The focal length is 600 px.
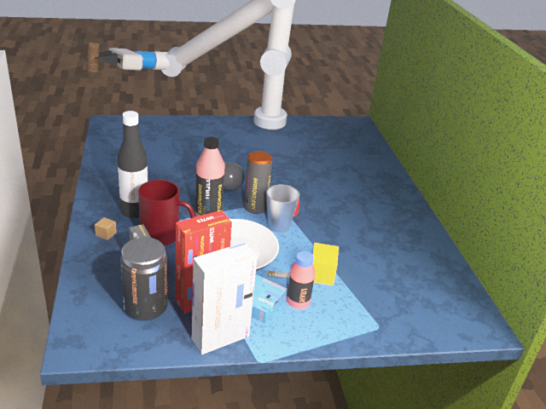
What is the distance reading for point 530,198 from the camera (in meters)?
1.050

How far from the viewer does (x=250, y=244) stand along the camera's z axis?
1238 millimetres

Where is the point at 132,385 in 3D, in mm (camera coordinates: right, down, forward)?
(-483, 624, 2054)

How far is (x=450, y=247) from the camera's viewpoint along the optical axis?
51.25 inches

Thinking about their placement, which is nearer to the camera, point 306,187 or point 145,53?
point 306,187

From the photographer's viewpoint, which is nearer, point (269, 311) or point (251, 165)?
point (269, 311)

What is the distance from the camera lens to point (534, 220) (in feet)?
3.412

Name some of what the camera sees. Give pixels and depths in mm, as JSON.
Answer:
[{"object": "bottle", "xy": [209, 179], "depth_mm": 1231}, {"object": "mug", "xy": [162, 210], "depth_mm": 1165}, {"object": "cup", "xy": [279, 210], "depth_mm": 1245}]

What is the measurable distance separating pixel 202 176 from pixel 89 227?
0.858 feet

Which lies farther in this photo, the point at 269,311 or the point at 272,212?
the point at 272,212

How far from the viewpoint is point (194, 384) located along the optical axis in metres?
2.084

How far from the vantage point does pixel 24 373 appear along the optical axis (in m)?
1.700

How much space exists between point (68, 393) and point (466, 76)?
1594 millimetres

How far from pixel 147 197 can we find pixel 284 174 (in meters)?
0.399

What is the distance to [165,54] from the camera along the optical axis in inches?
71.63

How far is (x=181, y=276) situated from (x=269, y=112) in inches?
30.19

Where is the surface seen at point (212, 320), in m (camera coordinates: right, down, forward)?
(-0.097, 0.185, 0.954)

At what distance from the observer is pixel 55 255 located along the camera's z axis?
2.580 m
